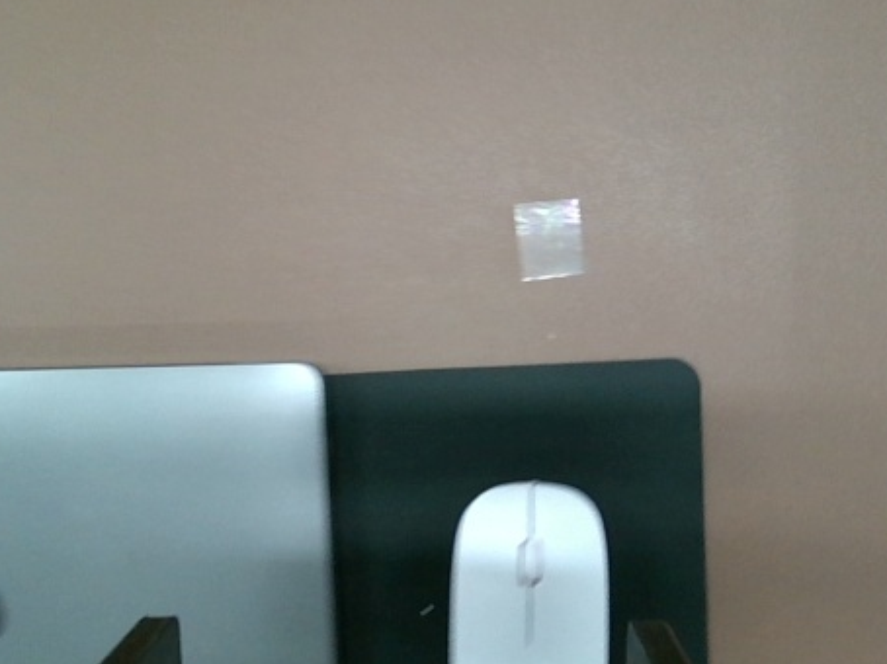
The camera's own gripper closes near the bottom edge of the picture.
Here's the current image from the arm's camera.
the silver laptop @ <14, 514> along-axis offset from the fingertips = 13.9 centimeters
the silver laptop @ <14, 514> left or right of hand = Left
gripper tip distance to the white mouse @ <528, 625> = 13.9 centimeters
